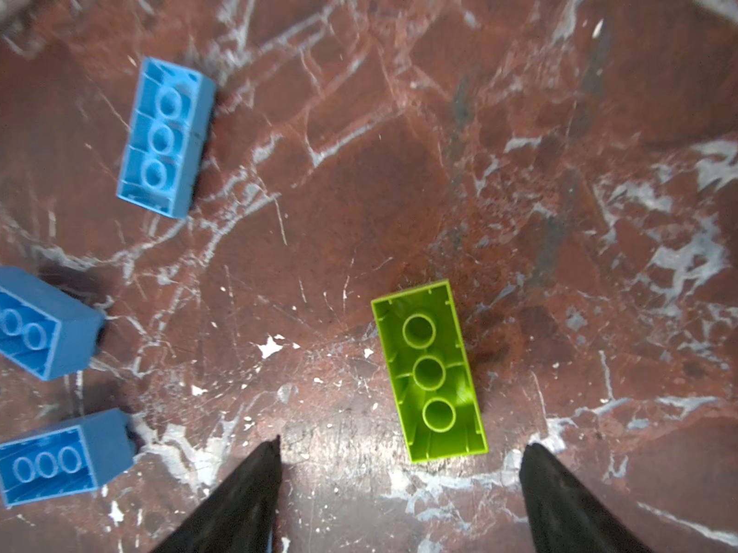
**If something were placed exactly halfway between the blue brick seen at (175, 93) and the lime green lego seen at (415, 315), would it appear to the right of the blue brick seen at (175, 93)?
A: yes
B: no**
A

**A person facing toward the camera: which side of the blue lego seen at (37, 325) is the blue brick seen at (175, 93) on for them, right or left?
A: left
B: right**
A

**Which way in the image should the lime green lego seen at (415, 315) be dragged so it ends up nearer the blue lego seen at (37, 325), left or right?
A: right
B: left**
B

